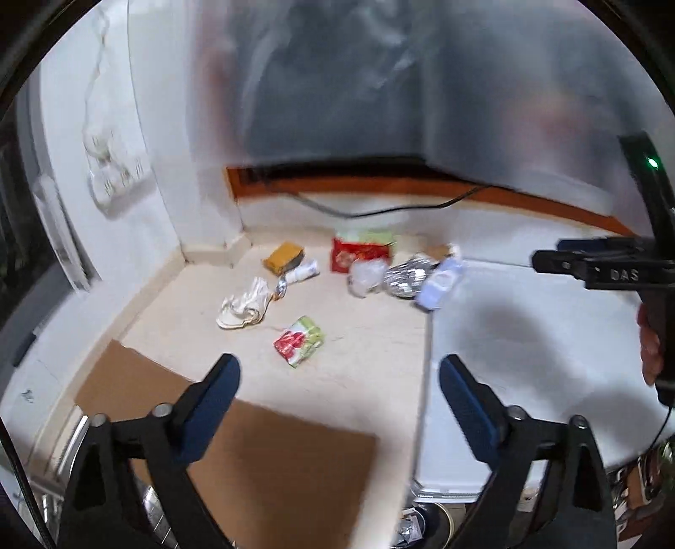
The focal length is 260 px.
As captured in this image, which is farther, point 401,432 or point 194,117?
point 194,117

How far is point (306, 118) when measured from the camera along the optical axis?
29.6cm

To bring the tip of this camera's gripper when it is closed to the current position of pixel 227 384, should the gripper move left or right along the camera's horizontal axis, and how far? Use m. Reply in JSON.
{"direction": "left", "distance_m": 0.043}

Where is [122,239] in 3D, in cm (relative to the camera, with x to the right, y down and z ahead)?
(-42.7, -9.3, 38.1)

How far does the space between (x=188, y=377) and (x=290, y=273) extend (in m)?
0.241

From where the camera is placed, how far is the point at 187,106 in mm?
305

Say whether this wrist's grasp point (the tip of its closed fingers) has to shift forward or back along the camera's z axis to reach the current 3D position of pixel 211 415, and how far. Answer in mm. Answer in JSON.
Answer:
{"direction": "back", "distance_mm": 54}

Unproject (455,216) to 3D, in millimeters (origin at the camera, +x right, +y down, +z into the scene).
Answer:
(203, -119, 405)

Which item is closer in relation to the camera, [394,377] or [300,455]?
[300,455]

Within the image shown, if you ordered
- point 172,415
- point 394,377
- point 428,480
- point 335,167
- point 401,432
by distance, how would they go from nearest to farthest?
point 172,415 → point 428,480 → point 401,432 → point 394,377 → point 335,167

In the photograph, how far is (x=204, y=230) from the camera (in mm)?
493

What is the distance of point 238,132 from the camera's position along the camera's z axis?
0.321 m

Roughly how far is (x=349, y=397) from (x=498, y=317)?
0.822 ft

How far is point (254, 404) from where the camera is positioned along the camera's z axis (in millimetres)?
284

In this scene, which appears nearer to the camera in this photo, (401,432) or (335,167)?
(401,432)

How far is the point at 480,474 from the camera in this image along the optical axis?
18.9 cm

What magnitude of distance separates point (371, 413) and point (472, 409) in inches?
8.52

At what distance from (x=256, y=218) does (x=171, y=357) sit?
32.9 centimetres

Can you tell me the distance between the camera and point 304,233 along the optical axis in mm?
520

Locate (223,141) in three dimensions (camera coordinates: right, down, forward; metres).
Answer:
(-0.175, -0.223, 0.331)

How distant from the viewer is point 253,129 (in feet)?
1.037

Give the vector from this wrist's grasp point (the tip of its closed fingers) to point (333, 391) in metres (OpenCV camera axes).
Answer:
(-0.005, 0.089, 0.162)

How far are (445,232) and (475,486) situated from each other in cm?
39.6

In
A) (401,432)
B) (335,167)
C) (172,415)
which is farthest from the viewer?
(335,167)

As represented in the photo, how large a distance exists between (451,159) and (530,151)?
121 millimetres

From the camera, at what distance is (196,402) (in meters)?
0.071

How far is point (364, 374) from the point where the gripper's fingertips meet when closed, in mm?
192
